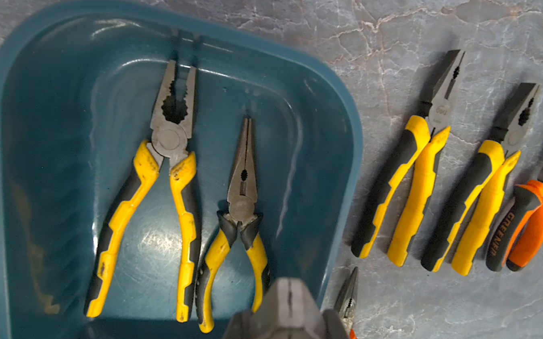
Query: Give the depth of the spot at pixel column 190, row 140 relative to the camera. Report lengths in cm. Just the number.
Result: 18.6
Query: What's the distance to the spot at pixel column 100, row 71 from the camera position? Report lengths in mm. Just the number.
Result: 161
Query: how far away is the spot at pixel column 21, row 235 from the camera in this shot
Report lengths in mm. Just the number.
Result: 129
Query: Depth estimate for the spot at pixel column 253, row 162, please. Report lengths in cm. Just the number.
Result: 19.1
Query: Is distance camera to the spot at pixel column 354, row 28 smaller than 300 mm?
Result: yes
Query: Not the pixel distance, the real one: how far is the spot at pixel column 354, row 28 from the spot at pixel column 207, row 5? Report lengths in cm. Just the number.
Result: 10.1
